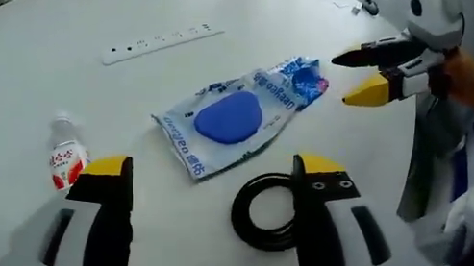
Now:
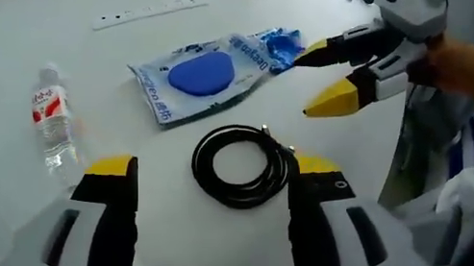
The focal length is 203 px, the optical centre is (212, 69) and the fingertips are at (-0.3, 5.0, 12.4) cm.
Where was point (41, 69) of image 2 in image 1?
[53, 119]
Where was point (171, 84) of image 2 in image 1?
[199, 131]
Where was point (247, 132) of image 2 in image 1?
[280, 179]
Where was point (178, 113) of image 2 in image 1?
[210, 166]
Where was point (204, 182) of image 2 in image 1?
[241, 231]
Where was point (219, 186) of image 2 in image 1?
[255, 233]
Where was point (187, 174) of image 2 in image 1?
[226, 226]
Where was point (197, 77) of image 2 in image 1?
[225, 122]
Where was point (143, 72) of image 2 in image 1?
[169, 121]
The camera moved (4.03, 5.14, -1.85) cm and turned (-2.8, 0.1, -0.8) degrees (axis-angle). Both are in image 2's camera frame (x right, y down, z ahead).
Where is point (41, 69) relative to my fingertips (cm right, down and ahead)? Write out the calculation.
In image 1: (53, 119)
Lens distortion: too large to triangulate
Depth by eye ≈ 21.6 cm
Right of the camera ≈ -24.8 cm
Down from the camera ≈ 0.0 cm
From the fingertips = (right, down, depth) - fingertips = (-24.8, 0.0, 21.6) - (-0.3, 5.0, 12.4) = (-24.5, -5.0, 9.2) cm
Would the fingertips close on that exact spot? no
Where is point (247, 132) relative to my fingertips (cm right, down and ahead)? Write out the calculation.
In image 1: (280, 179)
Lens distortion: too large to triangulate
Depth by eye ≈ 25.0 cm
Right of the camera ≈ 4.5 cm
Down from the camera ≈ 8.0 cm
From the fingertips = (right, down, depth) - fingertips = (4.5, 8.0, 25.0) - (-0.3, 5.0, 12.4) = (4.8, 3.0, 12.6) cm
Would the fingertips close on that exact spot? no
